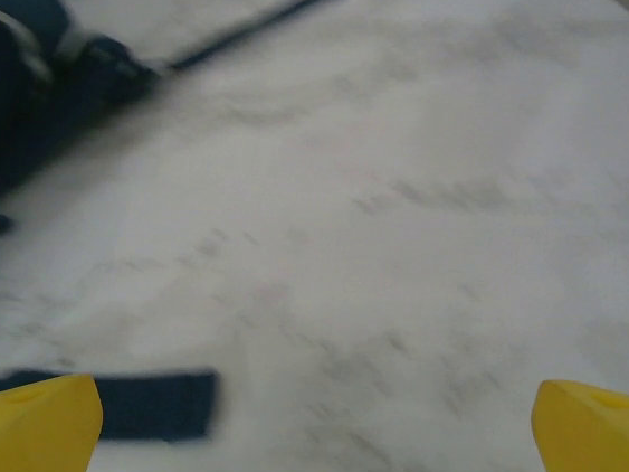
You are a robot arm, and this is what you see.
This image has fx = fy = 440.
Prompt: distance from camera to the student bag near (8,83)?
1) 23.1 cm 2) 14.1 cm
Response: 1

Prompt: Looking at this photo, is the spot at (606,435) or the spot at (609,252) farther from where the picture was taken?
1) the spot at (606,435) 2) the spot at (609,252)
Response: 2

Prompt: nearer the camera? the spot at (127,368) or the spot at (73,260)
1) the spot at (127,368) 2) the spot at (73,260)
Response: 1

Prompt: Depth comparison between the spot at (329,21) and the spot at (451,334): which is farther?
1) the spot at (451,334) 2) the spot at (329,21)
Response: 2

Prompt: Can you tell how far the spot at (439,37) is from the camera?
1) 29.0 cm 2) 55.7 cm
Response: 1

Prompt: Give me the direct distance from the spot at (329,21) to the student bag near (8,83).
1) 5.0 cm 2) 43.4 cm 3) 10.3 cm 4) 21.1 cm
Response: 4

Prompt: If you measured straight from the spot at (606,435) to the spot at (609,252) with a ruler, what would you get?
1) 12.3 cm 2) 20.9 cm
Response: 1

